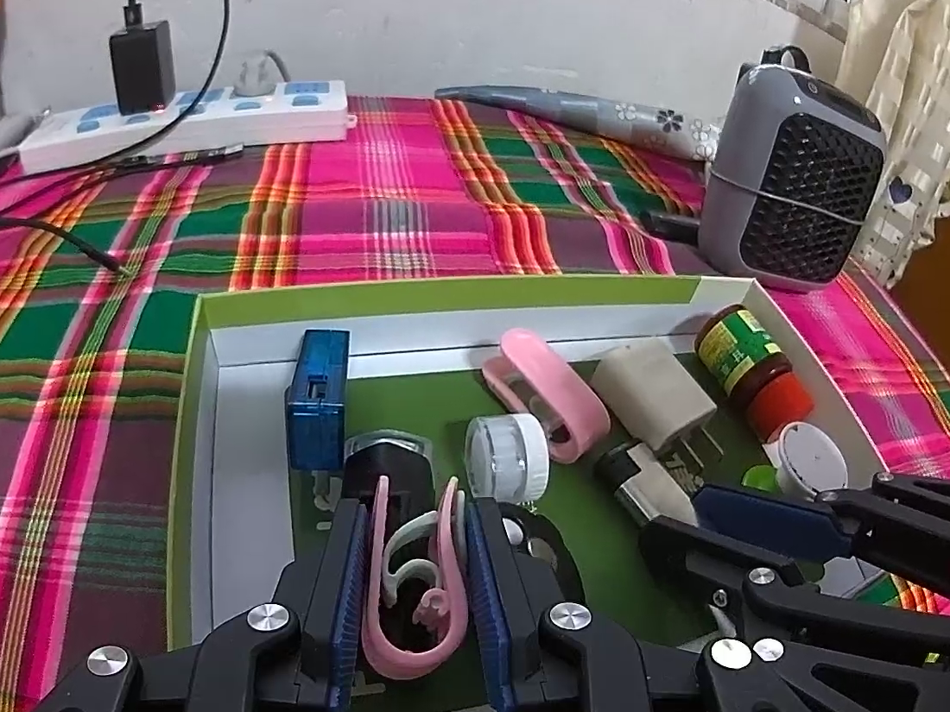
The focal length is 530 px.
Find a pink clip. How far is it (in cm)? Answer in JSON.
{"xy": [573, 416], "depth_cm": 16.4}
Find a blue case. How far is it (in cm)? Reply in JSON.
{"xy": [314, 400], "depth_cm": 13.9}
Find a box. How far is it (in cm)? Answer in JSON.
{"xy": [424, 338], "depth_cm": 19.8}
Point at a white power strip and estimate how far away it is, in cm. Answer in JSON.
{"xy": [300, 112], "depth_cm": 32.3}
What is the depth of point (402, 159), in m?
0.33
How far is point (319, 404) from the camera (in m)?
0.14
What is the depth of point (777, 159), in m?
0.21
